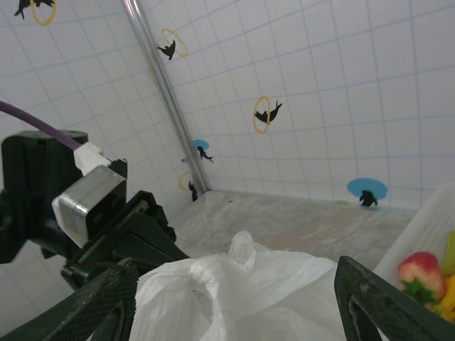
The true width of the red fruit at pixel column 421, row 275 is 1.7 in.
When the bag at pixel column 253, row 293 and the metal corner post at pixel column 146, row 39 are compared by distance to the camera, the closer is the bag.
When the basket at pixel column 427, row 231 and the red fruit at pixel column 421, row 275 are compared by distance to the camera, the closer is the red fruit.
